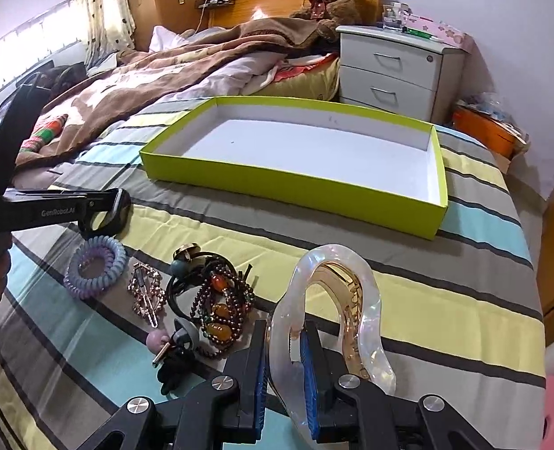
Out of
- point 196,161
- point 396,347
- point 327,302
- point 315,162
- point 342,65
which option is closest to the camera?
point 396,347

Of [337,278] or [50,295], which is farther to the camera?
[50,295]

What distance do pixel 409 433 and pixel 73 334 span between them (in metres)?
0.211

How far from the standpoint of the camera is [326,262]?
0.419 feet

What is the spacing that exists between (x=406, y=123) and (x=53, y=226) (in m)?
0.414

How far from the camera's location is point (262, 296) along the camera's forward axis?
16.5cm

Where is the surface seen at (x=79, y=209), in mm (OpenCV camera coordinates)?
(-146, -17, 167)

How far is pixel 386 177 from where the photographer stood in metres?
0.240

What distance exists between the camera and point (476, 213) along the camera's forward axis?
0.666ft

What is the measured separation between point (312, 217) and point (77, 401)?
8.51 inches

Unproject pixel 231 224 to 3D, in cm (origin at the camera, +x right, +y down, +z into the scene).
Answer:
(-3.5, -0.1, 21.1)

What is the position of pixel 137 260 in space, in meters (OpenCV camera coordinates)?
(-0.108, 0.025, 0.193)

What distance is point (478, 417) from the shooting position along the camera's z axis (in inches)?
3.67

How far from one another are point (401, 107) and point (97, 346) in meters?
1.048

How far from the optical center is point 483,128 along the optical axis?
822mm

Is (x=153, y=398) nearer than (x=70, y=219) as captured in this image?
Yes

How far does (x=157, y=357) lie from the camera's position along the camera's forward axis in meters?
0.124

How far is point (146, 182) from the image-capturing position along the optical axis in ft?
0.879

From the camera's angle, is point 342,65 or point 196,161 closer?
point 196,161

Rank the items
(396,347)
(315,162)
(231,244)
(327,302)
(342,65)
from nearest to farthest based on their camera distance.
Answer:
(396,347) < (327,302) < (231,244) < (315,162) < (342,65)

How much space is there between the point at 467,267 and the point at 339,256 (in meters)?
0.117

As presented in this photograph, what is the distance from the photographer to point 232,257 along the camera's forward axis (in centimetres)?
18.8

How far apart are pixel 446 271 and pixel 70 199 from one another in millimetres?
273
